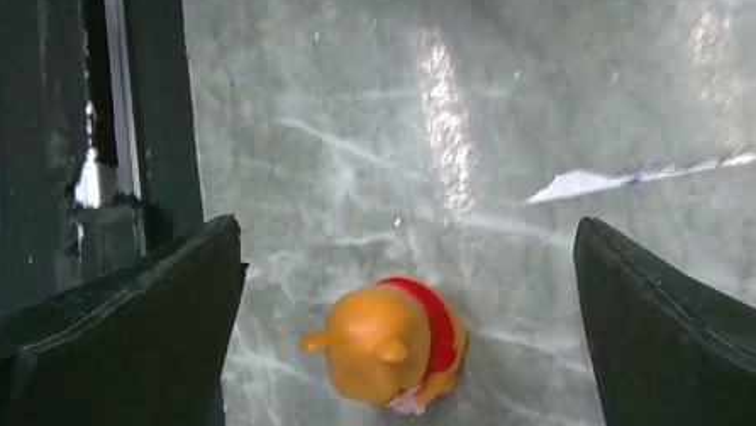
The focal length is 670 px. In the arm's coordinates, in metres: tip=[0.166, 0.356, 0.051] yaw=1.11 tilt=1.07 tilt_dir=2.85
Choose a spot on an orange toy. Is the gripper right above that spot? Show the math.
Orange toy: pixel (392, 336)
Where the gripper would land: (453, 239)
Error right in the image ≈ -0.001 m
Error up in the image ≈ -0.022 m
Image right, in the arm's axes = (cos(yaw), sin(yaw)) = (cos(1.11), sin(1.11)) = (0.445, 0.896)
Image up, in the arm's axes = (-sin(yaw), cos(yaw)) = (-0.896, 0.445)
Move = error right · image right + error up · image up = -0.001 · (0.445, 0.896) + (-0.022) · (-0.896, 0.445) = (0.019, -0.011) m
New position = tip + move = (0.166, 0.356) + (0.019, -0.011) = (0.185, 0.345) m
Distance to move = √(0.019² + (-0.011)²) = 0.022 m
Lined up (within 0.02 m)? 0.022 ≥ 0.02, so no
